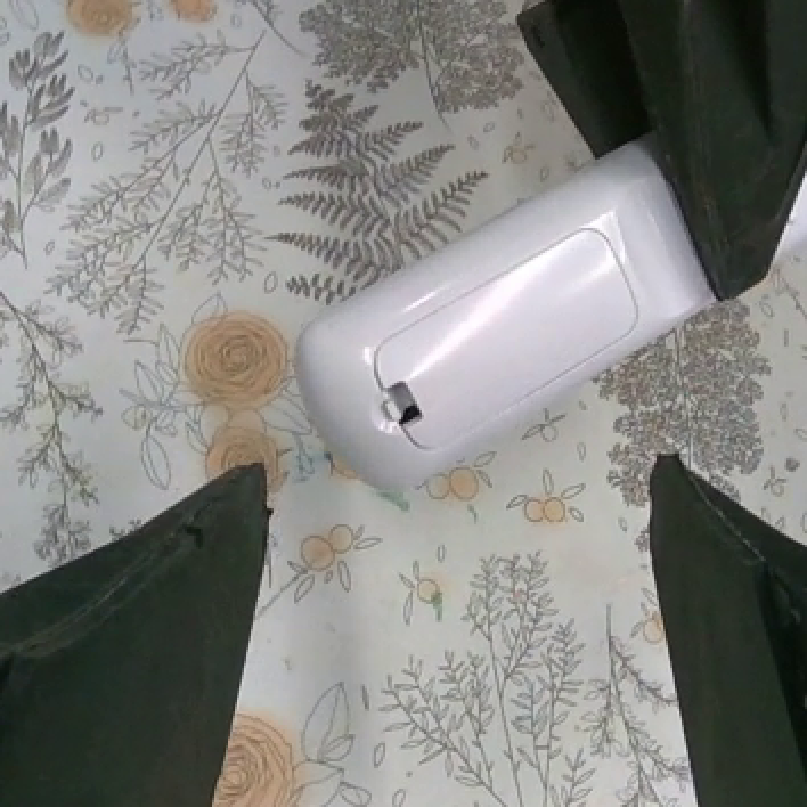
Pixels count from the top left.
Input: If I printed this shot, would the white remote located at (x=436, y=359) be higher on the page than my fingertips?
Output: Yes.
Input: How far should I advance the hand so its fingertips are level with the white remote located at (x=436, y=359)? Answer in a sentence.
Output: Along where the gripper points, the separation between its tips and the white remote is 4.4 centimeters.
